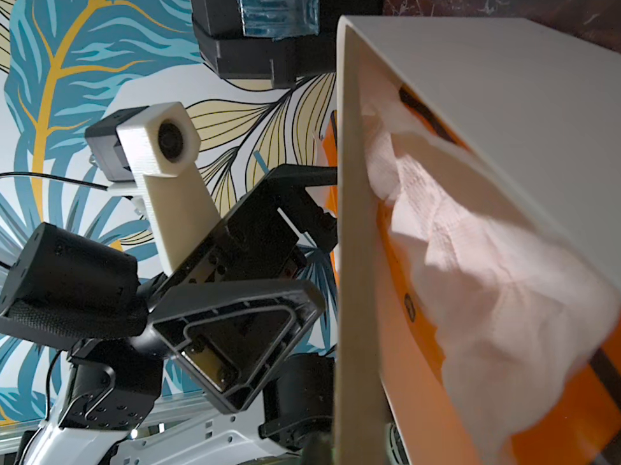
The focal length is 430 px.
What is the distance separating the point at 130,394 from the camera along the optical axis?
0.324m

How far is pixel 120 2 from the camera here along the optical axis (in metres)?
0.578

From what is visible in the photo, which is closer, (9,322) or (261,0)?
(9,322)

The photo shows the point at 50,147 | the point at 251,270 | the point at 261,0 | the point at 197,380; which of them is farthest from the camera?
the point at 50,147

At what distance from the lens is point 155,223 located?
0.245 metres

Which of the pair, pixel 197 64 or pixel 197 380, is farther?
pixel 197 64

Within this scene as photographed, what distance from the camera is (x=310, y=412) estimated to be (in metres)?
0.435

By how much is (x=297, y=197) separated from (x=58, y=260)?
0.475ft

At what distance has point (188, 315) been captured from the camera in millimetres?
204

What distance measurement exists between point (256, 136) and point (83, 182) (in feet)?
0.819

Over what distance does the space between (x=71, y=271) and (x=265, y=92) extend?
0.444m

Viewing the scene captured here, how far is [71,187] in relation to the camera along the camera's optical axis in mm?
665

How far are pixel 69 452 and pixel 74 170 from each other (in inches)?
15.57

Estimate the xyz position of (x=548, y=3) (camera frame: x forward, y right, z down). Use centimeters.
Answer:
(18.7, 11.1, -10.0)

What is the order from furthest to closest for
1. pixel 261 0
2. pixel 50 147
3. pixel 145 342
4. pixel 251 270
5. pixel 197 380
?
pixel 50 147
pixel 261 0
pixel 145 342
pixel 251 270
pixel 197 380

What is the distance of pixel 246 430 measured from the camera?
458mm

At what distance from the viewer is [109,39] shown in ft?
1.943

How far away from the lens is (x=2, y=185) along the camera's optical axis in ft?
2.127

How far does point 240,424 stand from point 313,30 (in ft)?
1.235

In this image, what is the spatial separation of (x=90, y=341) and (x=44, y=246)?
78 mm

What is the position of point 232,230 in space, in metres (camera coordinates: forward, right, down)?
(0.261, -0.045, -0.002)

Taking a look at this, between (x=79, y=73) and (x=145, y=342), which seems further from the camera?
(x=79, y=73)

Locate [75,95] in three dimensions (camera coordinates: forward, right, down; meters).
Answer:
(0.615, -0.318, -0.177)
